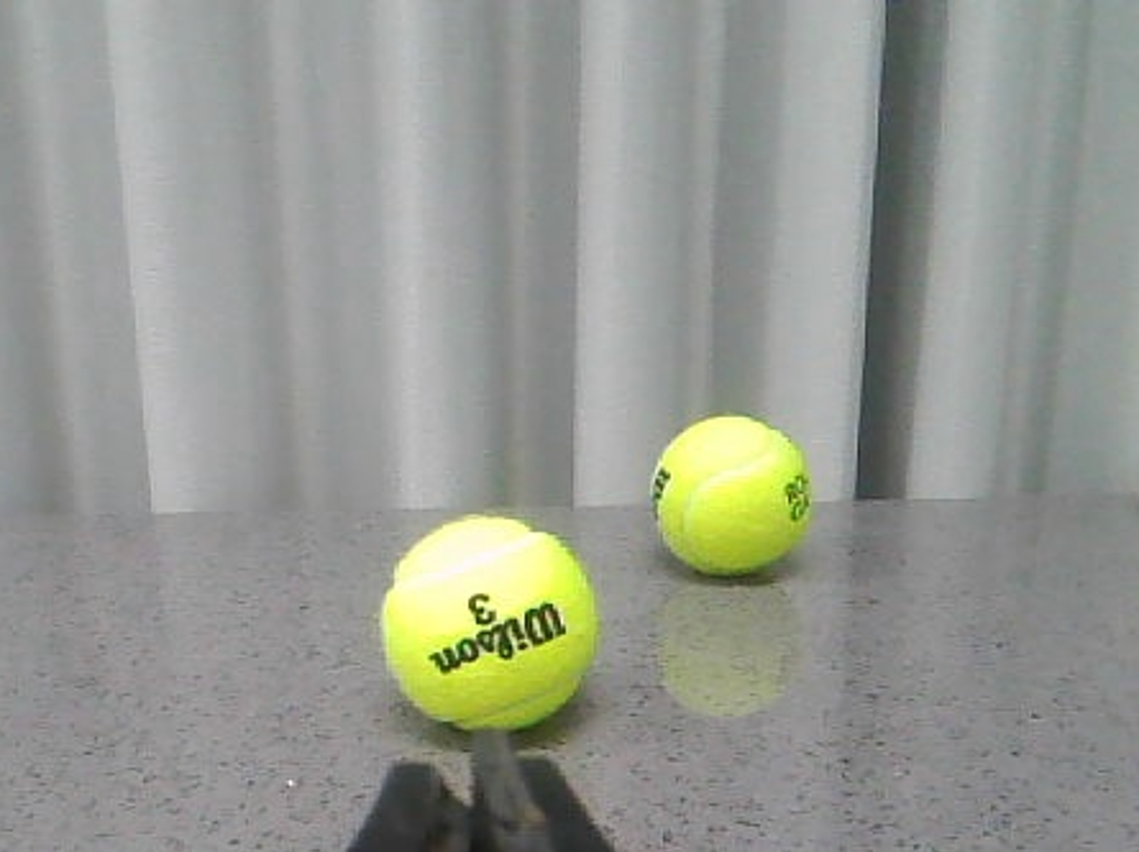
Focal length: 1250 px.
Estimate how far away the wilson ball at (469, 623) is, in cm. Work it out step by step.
Physical size ≈ 6.8 cm
Edges: (382, 623), (600, 623)
Size in the image = 600 - 382 = 218 px
Distance from the camera = focal length * physical size / size in the image = 1250 * 6.8 / 218 = 39.0 cm
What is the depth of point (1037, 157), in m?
0.632
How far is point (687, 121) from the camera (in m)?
0.631
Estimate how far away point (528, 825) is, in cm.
9.9
